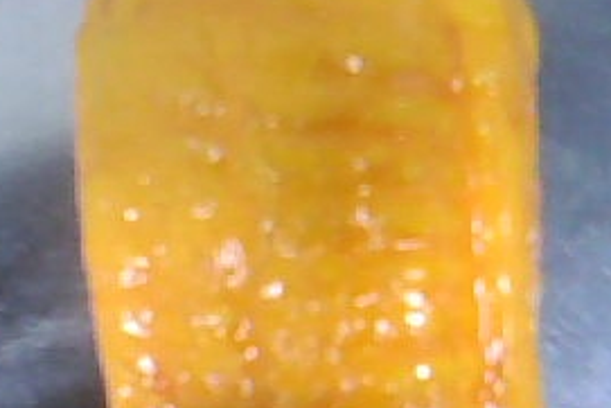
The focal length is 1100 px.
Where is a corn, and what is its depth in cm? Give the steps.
Pixel: (310, 59)
Endpoints: (106, 388), (536, 373)
Size in the image = sqrt((536 - 106)**2 + (388 - 373)**2) = 430 px
True size ~ 3.7 cm
Distance from the camera = focal length * true size / size in the image = 1100 * 3.7 / 430 = 9.5 cm
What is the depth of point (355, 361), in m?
0.089
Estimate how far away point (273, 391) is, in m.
0.090
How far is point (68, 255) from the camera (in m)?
0.133
